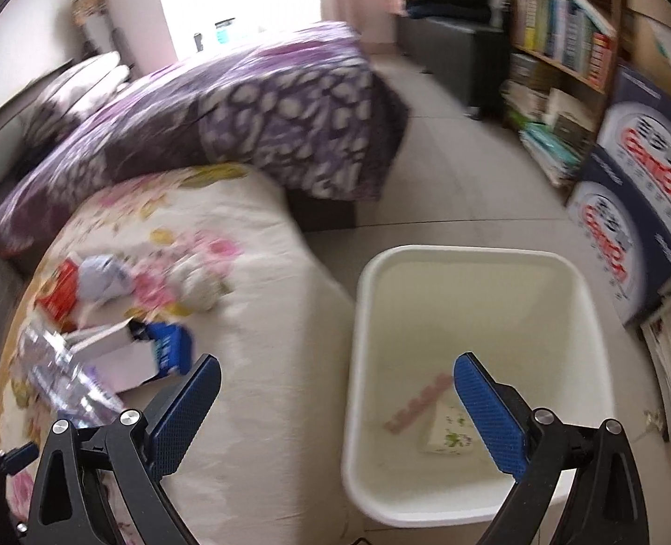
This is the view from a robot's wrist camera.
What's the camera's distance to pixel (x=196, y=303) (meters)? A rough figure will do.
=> About 0.22 m.
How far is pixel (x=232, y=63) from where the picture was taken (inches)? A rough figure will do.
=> 22 in.
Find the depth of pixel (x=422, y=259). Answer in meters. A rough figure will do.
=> Close to 0.25 m.
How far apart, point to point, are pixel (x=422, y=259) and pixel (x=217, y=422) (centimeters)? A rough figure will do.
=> roughly 22 cm
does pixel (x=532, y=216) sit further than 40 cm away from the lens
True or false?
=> true
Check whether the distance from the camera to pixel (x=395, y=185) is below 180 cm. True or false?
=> true
